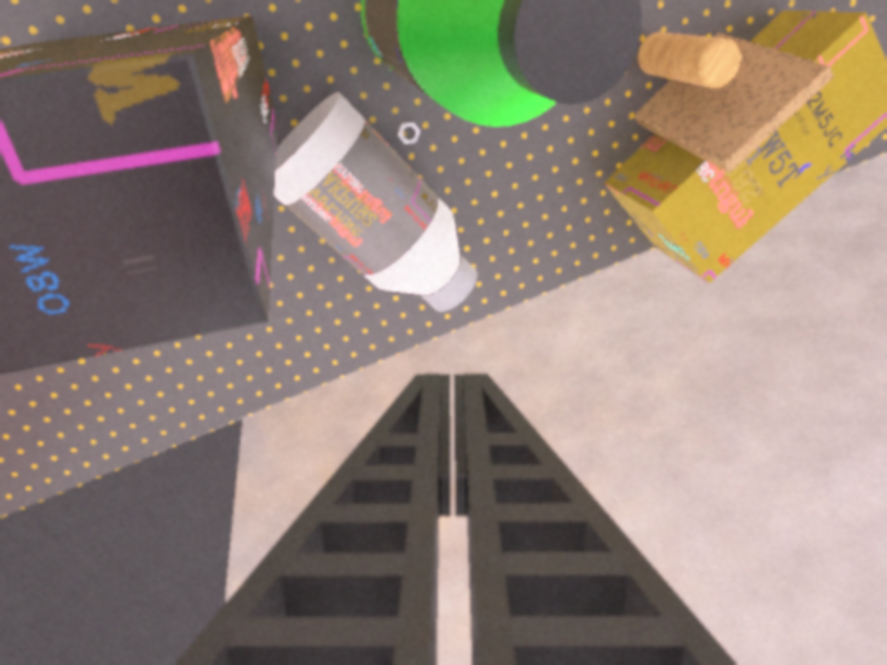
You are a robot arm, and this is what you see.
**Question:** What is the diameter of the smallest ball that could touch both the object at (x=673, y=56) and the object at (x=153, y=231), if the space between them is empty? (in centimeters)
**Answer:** 18.7

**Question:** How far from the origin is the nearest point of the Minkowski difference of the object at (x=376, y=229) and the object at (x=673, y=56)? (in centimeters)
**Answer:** 12.4

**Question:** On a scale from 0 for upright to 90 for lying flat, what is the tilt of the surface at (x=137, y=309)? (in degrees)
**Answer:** 90

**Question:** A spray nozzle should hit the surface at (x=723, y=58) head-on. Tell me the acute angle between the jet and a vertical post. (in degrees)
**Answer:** 0

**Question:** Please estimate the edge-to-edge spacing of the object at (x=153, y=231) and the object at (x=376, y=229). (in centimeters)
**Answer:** 0.6

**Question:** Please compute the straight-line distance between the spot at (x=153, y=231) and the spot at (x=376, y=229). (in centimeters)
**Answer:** 17.7

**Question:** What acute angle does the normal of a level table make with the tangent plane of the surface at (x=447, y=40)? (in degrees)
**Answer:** 25

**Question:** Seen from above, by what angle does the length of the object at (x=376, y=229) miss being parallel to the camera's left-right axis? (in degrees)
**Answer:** 48

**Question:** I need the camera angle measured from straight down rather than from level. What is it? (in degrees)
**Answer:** 31

